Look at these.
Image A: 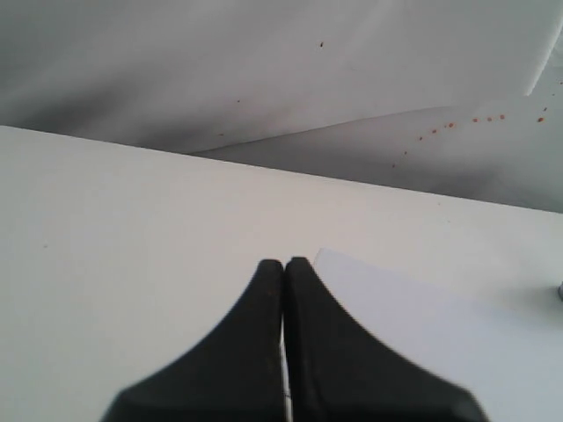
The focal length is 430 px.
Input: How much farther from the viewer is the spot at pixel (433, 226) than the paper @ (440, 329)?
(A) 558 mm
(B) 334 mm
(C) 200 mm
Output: C
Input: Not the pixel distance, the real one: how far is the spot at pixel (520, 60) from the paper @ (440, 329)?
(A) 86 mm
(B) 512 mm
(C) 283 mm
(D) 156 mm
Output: B
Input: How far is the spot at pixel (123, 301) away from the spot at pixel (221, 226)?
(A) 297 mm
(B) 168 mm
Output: B
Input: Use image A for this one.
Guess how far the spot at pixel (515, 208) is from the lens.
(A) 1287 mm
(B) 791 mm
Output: B
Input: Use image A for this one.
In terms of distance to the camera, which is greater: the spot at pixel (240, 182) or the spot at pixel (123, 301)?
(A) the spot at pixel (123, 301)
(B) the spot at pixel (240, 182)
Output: B
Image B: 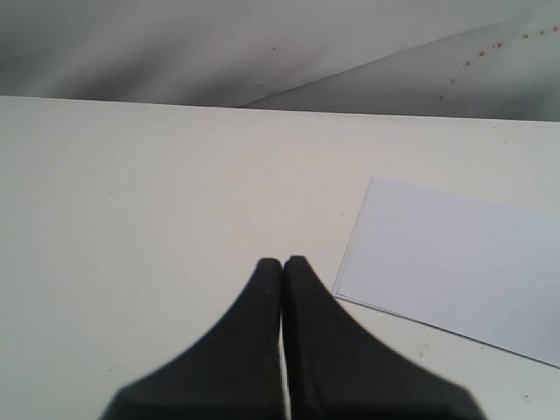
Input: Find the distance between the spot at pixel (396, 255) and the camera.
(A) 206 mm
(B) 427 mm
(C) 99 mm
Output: B
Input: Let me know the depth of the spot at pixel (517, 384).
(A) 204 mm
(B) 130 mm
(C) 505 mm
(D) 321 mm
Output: D
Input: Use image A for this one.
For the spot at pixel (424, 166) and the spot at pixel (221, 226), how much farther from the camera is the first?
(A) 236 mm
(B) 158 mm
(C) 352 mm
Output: C
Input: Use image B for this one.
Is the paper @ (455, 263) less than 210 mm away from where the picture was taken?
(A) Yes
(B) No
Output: B
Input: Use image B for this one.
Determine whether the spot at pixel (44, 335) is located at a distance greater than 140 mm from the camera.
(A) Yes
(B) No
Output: A
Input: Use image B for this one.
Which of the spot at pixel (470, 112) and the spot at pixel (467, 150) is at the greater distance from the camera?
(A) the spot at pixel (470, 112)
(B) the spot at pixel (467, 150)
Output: A
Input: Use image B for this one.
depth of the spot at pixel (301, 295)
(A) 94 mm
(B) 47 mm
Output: A
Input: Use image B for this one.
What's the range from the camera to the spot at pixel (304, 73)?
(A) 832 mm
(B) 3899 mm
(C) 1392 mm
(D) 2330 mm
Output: A
